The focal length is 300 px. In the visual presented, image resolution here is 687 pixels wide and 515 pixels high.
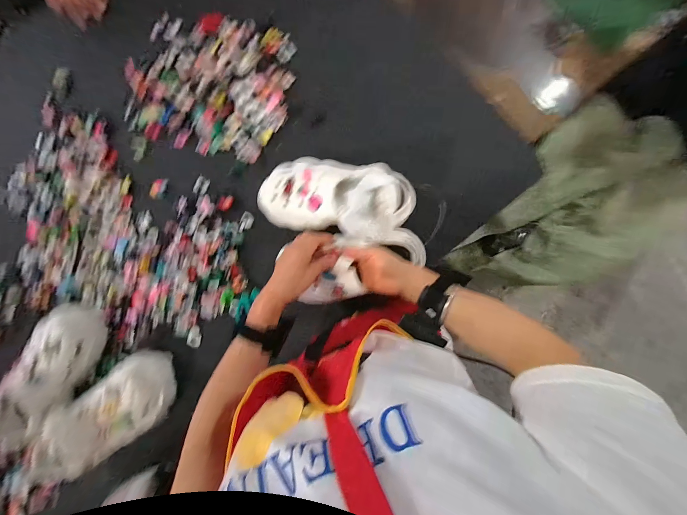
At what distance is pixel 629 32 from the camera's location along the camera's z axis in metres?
0.649

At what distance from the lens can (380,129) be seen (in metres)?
0.635

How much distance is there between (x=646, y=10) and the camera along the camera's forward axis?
63.0cm

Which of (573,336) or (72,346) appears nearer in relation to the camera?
(72,346)

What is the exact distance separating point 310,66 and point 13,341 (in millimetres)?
904

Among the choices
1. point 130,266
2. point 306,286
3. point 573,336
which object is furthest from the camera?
point 573,336

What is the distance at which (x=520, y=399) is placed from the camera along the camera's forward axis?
244 mm

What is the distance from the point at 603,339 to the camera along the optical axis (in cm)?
131.1

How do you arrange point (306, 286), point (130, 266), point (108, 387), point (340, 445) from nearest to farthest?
point (340, 445), point (306, 286), point (108, 387), point (130, 266)

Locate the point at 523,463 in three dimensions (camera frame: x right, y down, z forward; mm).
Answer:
(113, 130, 189)

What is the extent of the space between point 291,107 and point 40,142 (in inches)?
21.66

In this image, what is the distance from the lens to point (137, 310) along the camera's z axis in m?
0.630

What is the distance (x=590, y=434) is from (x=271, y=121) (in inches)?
25.18

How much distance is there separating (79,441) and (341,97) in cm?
82.9

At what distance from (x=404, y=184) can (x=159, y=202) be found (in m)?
0.499

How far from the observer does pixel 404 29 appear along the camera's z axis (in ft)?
2.111

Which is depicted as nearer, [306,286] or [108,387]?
[306,286]

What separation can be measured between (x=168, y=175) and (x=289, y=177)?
0.281 meters

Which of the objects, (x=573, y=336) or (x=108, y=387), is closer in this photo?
(x=108, y=387)

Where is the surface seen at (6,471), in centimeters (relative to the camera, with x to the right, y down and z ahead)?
(-69.9, 44.4, 62.1)

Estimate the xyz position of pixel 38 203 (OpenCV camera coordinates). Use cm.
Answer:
(-65.4, -11.6, 64.3)

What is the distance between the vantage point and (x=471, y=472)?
0.190m

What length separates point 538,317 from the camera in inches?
51.28
